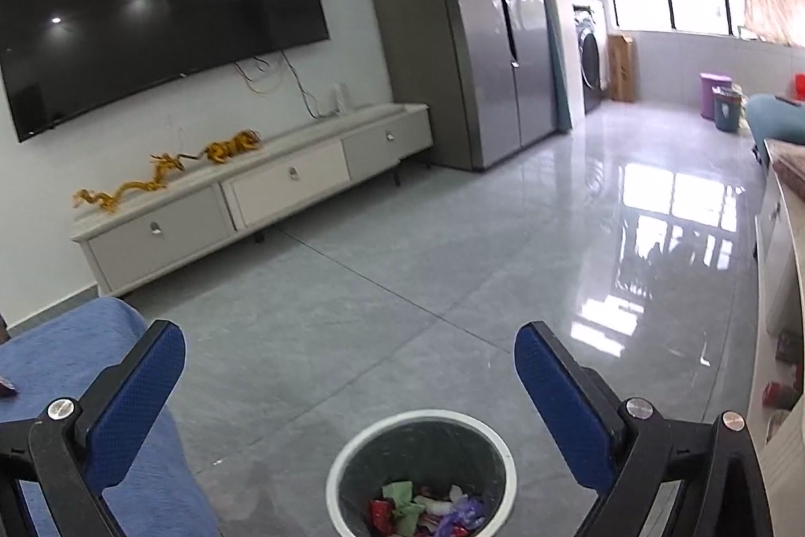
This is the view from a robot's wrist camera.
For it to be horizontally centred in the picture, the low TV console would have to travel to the right.
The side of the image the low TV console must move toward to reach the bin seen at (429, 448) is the right.
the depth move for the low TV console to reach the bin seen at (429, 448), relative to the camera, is closer
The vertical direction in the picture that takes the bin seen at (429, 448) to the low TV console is up.
